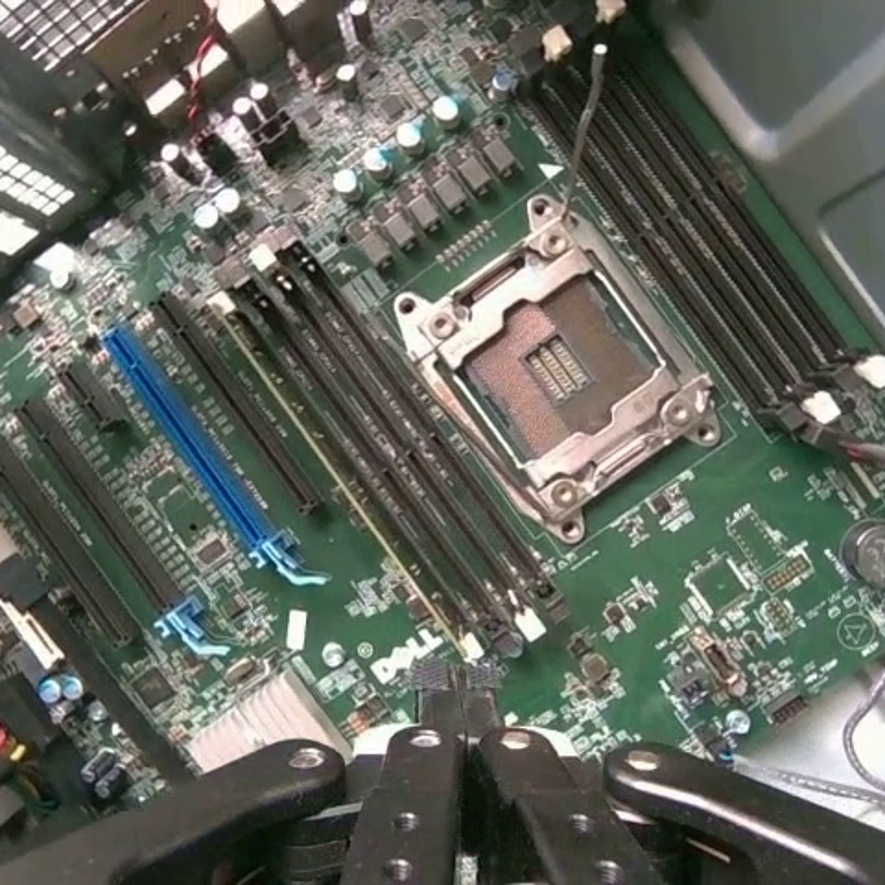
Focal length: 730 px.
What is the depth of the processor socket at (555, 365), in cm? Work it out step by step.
True size ≈ 8.2 cm
Endpoints: (485, 269), (631, 469)
Size in the image = √((631 − 485)² + (469 − 269)²) = 248 px
Distance from the camera = focal length × true size ÷ size in the image = 730 × 8.2 ÷ 248 = 24.1 cm
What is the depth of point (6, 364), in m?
0.26
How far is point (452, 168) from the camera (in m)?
0.25
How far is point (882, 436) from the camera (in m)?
0.24
